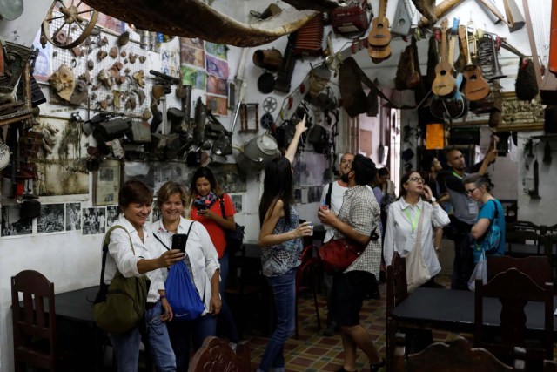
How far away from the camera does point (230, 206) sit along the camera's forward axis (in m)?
4.64

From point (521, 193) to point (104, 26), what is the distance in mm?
6600

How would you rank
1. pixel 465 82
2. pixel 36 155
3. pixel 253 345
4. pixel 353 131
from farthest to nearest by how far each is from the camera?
pixel 353 131 > pixel 465 82 > pixel 253 345 > pixel 36 155

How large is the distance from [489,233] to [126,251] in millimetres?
3021

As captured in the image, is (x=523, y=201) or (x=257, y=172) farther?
(x=523, y=201)

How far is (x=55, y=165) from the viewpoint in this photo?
13.2 feet

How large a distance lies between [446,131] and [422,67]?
4.21ft

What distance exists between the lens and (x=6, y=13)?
9.50 feet

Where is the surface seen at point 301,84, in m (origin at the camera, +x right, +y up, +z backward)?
(0.29, 1.27, -6.50)

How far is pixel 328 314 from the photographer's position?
5.44 metres

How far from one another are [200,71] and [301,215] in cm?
300

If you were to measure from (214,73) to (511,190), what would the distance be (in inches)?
343

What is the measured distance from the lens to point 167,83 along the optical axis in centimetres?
503

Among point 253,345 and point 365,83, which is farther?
point 365,83

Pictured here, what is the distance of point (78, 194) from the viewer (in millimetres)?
4238

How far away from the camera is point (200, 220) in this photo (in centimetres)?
456

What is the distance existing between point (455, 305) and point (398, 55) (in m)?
6.17

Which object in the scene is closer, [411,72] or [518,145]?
[411,72]

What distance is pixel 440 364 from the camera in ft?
6.26

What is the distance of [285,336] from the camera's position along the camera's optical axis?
11.8 feet

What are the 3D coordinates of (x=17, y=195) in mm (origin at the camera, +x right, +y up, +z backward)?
(-1839, -68, -3682)

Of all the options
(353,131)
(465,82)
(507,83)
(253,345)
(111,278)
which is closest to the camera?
(111,278)

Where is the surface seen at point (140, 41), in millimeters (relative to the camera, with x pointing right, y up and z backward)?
(-1279, 1340, -4840)
